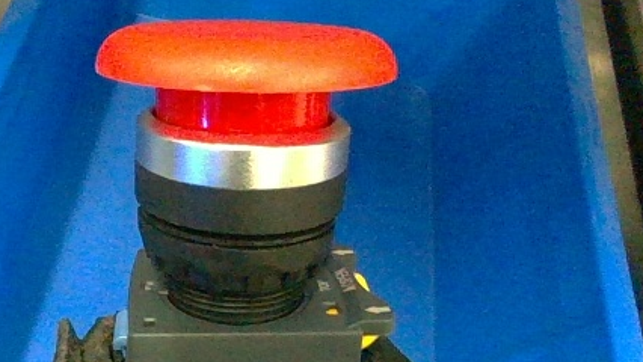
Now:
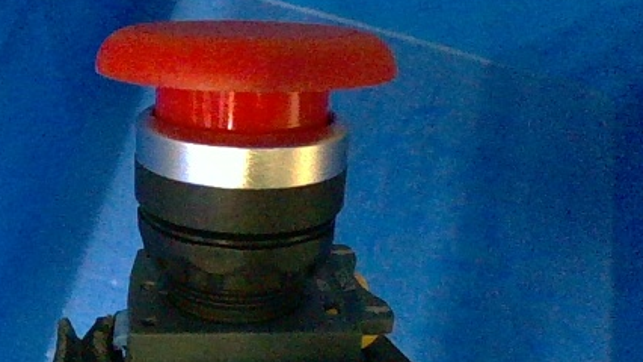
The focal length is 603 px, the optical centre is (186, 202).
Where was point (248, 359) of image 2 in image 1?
moved
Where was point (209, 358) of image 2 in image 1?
moved
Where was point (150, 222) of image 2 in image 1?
on the gripper
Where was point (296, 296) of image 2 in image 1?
on the gripper
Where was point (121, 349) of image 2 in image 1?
on the gripper
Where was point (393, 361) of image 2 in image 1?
on the gripper
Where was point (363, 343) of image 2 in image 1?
on the gripper
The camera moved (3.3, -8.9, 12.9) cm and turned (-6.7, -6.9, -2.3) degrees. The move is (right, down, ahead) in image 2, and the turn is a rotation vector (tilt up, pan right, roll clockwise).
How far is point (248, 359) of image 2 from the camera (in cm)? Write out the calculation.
Same point in image 1: it moved, so can't triangulate
Depth by eye ≈ 8.3 cm
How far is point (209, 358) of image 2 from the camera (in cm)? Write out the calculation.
Same point in image 1: it moved, so can't triangulate
Depth by eye ≈ 8.3 cm
